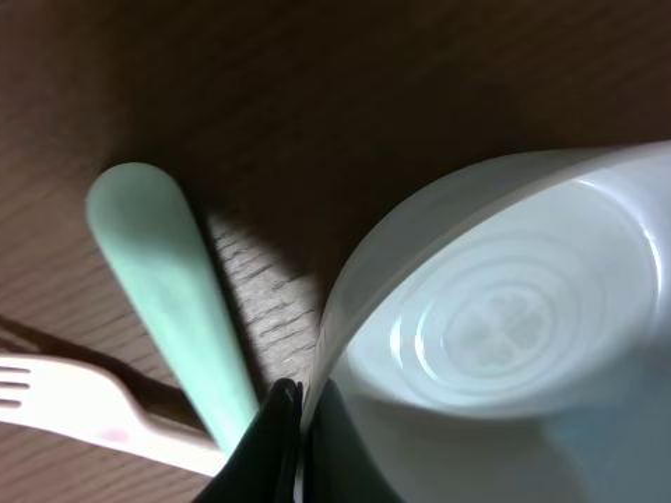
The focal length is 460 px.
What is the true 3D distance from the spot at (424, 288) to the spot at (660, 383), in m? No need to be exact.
0.07
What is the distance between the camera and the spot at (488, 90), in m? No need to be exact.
0.10
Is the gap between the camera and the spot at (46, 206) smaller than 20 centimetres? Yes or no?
yes
